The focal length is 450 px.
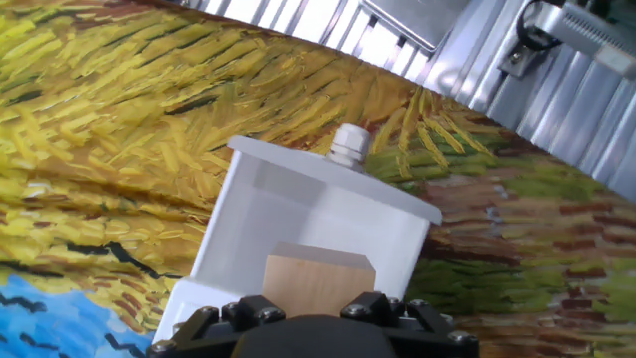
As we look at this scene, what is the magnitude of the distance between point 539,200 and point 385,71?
22.6cm

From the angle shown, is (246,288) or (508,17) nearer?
(246,288)

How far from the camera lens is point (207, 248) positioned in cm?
33.9

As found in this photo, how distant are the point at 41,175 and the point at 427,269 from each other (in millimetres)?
450

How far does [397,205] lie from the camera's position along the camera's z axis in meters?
0.34

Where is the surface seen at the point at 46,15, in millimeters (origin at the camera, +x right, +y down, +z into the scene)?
(-309, -186, 516)

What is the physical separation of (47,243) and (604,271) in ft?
2.07

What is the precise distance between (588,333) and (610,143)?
0.709 feet

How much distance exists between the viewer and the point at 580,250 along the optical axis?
20.12 inches

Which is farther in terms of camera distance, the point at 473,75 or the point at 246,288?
the point at 473,75

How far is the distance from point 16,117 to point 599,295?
2.264 ft

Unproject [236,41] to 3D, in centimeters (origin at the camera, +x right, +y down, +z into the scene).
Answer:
(-9.2, -15.6, 51.2)

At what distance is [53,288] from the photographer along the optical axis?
0.53 meters

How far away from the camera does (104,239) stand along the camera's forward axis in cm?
51.9

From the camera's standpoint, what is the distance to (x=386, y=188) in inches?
13.14

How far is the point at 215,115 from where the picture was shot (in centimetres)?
52.1

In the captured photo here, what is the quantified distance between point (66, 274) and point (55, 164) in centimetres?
12.7

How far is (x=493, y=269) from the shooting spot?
0.52m

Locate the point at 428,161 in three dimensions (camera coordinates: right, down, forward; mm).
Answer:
(126, -20, 513)

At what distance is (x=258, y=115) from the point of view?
0.52 meters
